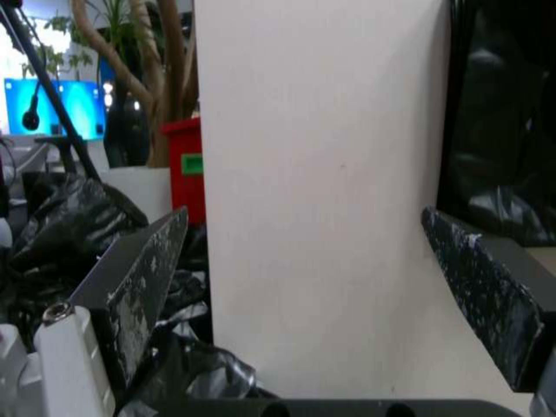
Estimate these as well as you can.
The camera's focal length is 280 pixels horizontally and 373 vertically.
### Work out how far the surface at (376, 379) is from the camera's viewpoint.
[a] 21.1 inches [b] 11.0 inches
a

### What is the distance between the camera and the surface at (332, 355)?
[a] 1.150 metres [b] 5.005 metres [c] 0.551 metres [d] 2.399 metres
c

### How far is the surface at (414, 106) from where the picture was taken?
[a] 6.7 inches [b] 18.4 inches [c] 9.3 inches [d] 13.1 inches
b

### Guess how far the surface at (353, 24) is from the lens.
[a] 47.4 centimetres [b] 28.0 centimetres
a

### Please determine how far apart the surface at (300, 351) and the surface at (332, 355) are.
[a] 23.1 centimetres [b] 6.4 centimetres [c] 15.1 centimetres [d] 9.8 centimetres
b

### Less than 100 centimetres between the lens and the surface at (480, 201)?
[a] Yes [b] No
a

